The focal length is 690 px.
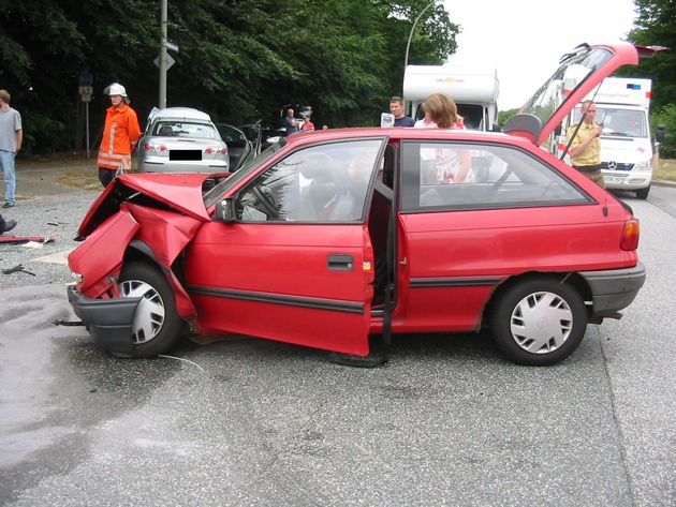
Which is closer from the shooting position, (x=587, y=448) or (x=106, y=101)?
(x=587, y=448)

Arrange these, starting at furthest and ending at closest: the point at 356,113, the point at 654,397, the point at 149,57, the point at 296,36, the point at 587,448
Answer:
the point at 356,113, the point at 296,36, the point at 149,57, the point at 654,397, the point at 587,448

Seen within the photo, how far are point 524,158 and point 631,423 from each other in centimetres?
187

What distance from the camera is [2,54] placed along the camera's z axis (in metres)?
16.5

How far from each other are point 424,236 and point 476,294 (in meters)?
0.53

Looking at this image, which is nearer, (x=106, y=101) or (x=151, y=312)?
(x=151, y=312)

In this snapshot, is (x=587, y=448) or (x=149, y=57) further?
(x=149, y=57)

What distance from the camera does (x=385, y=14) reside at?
55031 mm

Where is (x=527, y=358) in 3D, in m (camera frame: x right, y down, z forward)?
(1.29, 0.71, 4.67)

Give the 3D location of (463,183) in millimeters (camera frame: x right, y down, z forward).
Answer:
(850, -474, 4676)

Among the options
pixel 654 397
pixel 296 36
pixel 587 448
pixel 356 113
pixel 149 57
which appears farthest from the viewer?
pixel 356 113

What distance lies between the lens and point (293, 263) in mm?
4406

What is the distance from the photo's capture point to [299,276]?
4.40m

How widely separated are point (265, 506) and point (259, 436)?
0.68 meters

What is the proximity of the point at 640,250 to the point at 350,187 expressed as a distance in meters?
6.17

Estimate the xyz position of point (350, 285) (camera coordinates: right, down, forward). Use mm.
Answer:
(77, 202, 4305)

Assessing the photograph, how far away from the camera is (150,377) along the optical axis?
438 centimetres

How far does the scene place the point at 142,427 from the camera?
371cm

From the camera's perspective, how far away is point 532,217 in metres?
4.59

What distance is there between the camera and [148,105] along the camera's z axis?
94.7 ft

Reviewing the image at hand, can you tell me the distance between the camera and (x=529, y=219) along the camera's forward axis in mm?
4578

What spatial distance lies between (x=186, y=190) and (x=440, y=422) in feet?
7.73

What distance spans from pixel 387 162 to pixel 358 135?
35cm
